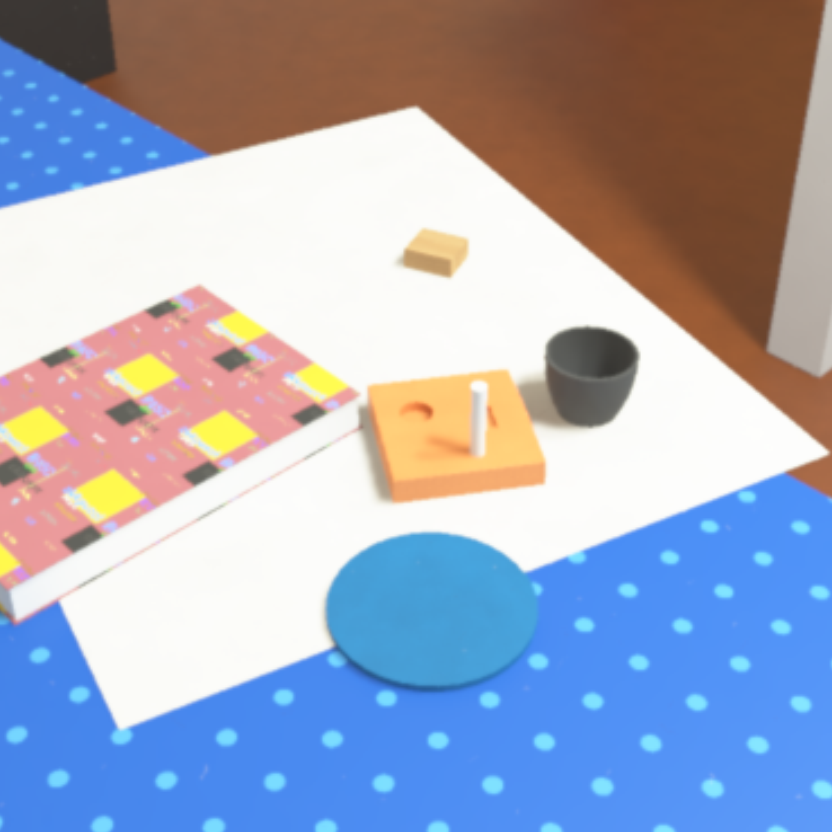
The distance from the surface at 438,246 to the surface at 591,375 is 15.4 cm.
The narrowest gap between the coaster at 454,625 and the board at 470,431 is 2.6 cm.
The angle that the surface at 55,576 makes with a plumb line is 0 degrees.
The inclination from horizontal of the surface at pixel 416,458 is 0 degrees.
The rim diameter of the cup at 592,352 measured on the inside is 4.7 cm.
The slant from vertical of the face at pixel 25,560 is 90 degrees.
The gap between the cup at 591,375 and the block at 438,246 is 12.6 cm.
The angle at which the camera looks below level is 38 degrees.
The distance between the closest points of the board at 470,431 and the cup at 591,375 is 1.6 cm.
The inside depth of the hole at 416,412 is 0.6 cm.
